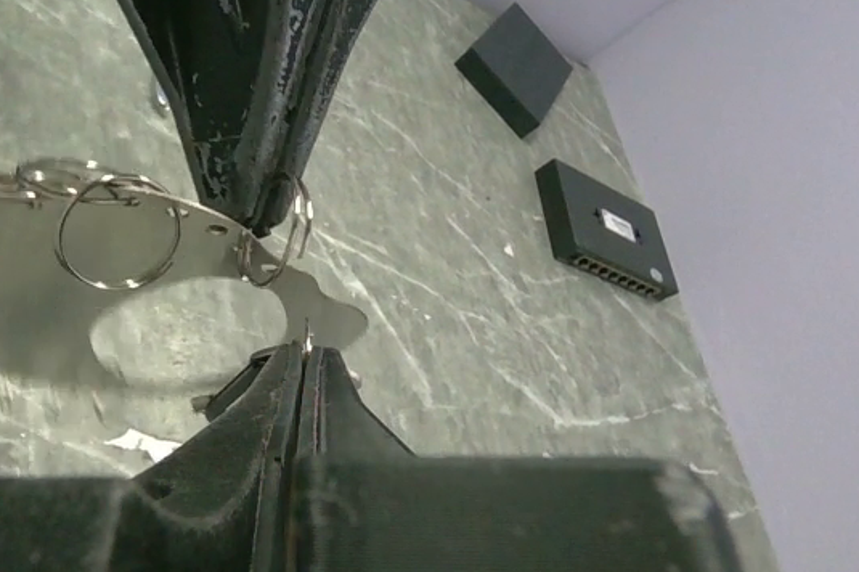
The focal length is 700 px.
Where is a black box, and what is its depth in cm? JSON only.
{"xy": [516, 68], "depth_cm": 69.1}
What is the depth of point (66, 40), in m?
0.411
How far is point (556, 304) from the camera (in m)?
0.589
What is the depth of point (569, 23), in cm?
84.3
